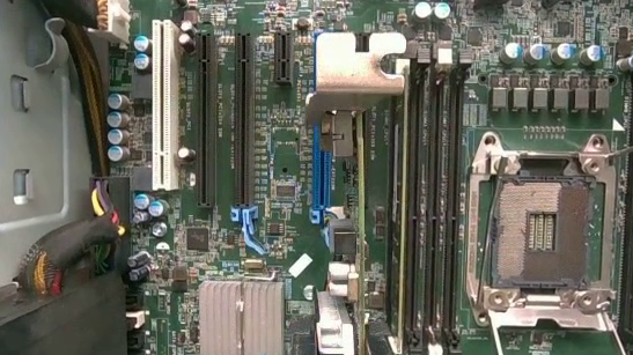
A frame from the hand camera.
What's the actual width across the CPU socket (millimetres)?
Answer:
78
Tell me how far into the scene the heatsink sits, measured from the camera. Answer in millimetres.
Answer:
243
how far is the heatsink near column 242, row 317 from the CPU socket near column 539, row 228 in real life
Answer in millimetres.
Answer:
164
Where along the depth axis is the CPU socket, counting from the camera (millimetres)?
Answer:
238
